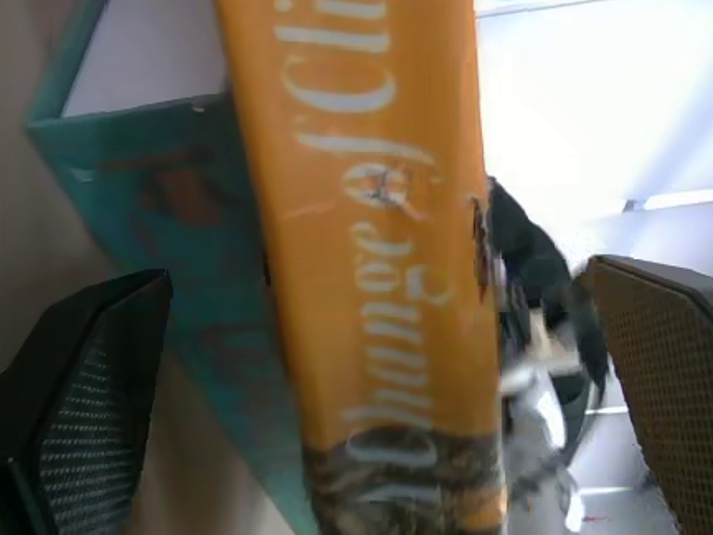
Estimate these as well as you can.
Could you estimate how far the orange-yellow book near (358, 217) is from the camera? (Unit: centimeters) Roughly 7.3 centimeters from the viewpoint.
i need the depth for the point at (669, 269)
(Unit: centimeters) Roughly 9.0 centimeters from the viewpoint.
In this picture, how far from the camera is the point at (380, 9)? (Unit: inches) Approximately 2.6 inches.
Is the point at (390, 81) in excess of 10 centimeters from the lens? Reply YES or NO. NO
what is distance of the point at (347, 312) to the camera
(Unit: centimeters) The camera is 7.8 centimeters from the point at (347, 312).
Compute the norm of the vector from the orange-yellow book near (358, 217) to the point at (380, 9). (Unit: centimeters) They're about 2.2 centimeters apart.
